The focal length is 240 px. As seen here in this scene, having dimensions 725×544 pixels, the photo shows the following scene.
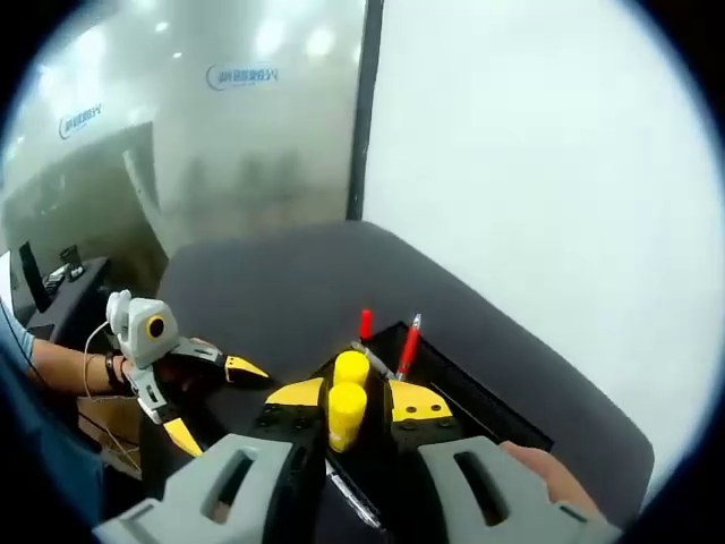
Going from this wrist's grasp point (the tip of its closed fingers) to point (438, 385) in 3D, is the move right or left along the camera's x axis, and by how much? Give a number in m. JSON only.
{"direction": "right", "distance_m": 0.061}

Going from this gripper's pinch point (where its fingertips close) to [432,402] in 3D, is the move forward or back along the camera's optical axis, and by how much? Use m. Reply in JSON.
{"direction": "back", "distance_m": 0.045}

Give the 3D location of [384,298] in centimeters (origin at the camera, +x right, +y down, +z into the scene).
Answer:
(4.7, 5.4, 46.6)

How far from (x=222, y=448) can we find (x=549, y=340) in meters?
0.533

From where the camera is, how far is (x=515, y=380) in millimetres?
294

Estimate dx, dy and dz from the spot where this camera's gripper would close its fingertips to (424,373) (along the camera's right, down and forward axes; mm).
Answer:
(50, 43, 83)

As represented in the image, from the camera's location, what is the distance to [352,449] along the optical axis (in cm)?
20.5

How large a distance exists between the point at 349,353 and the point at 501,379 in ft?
0.871

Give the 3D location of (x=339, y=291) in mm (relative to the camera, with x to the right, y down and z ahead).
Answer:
(-42, 41, 472)

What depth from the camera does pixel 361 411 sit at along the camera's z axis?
15.9 cm

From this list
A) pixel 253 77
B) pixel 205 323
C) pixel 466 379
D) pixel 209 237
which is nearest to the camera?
pixel 466 379

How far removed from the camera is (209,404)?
0.223 meters

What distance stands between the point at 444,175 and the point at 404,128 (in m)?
0.211

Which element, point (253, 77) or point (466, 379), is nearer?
point (466, 379)

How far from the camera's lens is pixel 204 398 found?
0.227m

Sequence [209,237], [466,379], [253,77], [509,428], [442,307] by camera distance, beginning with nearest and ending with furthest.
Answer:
1. [509,428]
2. [466,379]
3. [442,307]
4. [253,77]
5. [209,237]

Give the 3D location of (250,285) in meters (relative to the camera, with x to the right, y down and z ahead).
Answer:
(-0.226, 0.028, 0.458)

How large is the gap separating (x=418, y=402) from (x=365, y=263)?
1.665ft

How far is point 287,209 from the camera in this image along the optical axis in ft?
2.672

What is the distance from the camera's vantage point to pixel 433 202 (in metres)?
0.592

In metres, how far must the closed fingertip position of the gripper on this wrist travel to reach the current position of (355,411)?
0.056

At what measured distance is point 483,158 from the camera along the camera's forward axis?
430 mm

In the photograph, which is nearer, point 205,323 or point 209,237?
point 205,323

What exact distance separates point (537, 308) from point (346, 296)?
1.289ft

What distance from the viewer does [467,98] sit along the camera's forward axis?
1.330 feet

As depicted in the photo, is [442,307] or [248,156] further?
[248,156]

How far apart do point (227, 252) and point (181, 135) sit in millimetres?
427
